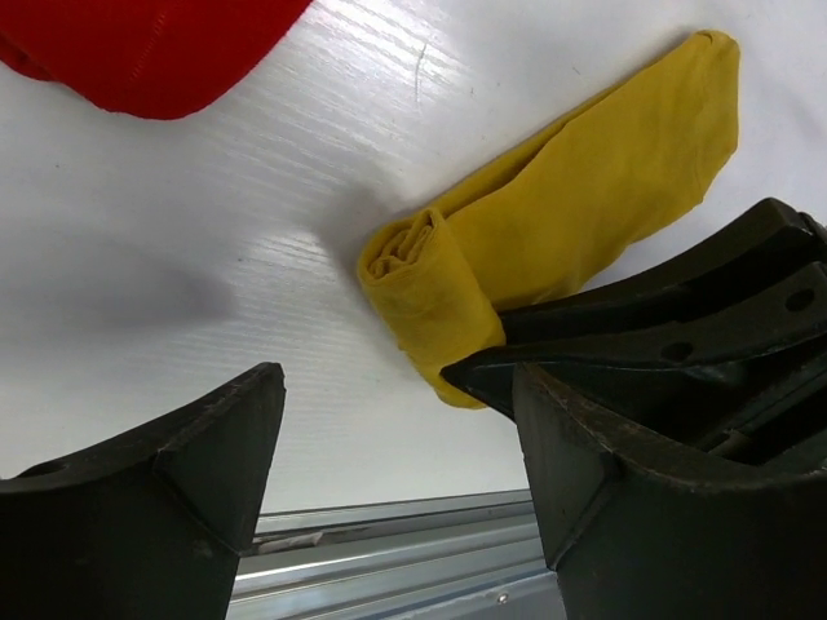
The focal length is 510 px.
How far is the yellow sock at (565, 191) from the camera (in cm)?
20.4
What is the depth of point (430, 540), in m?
0.303
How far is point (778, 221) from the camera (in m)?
0.154
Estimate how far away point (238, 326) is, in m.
0.166
